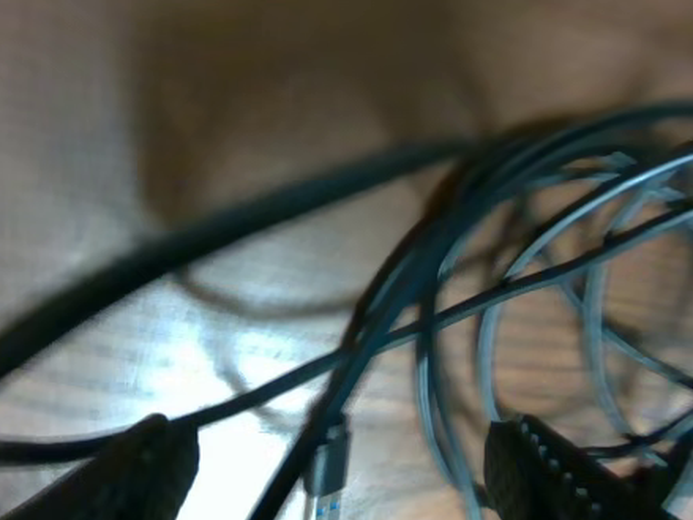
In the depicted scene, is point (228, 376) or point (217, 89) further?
point (228, 376)

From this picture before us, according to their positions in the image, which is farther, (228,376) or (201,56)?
(228,376)

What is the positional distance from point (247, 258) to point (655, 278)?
0.441 ft

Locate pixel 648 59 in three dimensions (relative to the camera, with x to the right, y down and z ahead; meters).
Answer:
(0.087, -0.058, 0.147)

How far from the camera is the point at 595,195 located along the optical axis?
0.503 feet

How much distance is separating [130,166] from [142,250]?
0.021m

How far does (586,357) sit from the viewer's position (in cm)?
17.4

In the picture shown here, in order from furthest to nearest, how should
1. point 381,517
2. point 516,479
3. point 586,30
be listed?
point 381,517 → point 586,30 → point 516,479

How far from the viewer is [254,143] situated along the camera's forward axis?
0.130 m

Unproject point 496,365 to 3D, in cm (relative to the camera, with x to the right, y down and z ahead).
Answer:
(4.9, 3.4, 16.7)

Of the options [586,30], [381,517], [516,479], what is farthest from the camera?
[381,517]

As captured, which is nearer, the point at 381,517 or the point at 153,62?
the point at 153,62

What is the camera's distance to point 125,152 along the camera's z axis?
12.4 centimetres

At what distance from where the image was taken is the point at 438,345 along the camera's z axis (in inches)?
6.29

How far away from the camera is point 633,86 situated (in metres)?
0.149

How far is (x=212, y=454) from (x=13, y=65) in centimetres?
11.5

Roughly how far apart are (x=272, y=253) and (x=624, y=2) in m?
0.119

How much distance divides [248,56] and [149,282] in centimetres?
6.3

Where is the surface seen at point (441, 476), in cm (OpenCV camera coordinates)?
(3.3, 7.5, 17.6)

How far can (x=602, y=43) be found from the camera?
0.468 feet

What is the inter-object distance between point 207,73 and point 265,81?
0.046 feet

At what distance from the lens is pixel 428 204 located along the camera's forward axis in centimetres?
14.6

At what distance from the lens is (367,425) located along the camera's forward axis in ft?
0.535
